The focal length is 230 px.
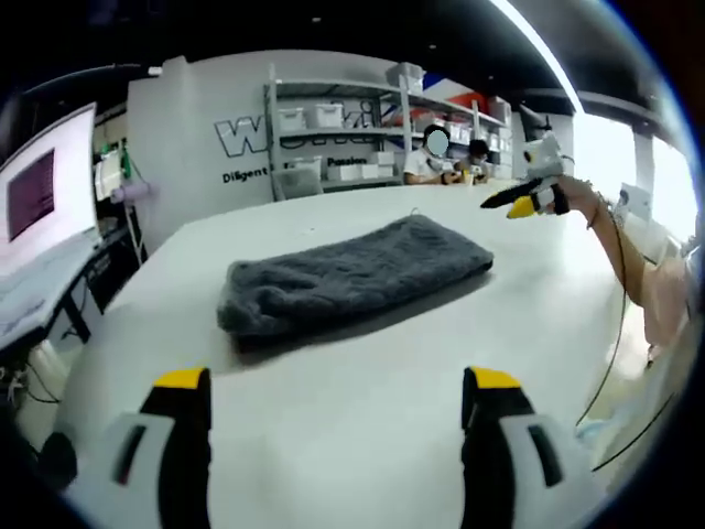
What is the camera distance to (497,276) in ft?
0.965

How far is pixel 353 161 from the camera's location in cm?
281.9

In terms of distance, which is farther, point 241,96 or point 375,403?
point 241,96

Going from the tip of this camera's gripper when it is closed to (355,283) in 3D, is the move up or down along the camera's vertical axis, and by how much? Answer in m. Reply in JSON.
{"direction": "up", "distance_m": 0.030}

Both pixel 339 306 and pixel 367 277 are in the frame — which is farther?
pixel 367 277

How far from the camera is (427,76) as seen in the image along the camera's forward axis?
2.872 m

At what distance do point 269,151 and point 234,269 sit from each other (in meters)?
2.519

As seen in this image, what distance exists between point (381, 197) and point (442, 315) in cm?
76.9

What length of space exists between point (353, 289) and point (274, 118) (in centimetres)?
205.3

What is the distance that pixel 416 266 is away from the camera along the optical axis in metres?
0.258

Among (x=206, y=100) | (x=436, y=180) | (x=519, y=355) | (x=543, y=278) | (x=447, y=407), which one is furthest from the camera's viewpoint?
(x=206, y=100)

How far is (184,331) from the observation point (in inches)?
8.98

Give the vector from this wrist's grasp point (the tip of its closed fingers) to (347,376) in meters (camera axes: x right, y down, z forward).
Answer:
(0.004, 0.043, 0.051)

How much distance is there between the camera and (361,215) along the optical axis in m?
0.654

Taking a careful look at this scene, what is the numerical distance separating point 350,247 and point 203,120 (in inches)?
104.01

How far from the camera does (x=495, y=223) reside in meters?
0.538

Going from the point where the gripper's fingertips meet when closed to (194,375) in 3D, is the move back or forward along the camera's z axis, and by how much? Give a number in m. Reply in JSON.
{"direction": "back", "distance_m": 0.046}

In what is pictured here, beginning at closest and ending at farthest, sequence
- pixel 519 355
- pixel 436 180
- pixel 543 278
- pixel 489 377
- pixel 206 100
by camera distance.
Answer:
pixel 489 377, pixel 519 355, pixel 543 278, pixel 436 180, pixel 206 100

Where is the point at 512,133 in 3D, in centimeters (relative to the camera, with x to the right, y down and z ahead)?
(392.1, -306.4, 369.7)

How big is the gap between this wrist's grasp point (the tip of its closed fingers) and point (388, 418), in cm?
6.9

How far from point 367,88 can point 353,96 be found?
41.5cm

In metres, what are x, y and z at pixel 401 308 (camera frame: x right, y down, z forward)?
(0.063, 0.050, 0.254)

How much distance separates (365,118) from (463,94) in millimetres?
2665

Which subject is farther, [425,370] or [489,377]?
[425,370]

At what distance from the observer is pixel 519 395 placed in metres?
0.067

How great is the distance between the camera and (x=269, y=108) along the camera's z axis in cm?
206.2

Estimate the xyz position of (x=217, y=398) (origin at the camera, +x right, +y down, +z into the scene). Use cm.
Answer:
(-11.0, 11.5, 15.0)
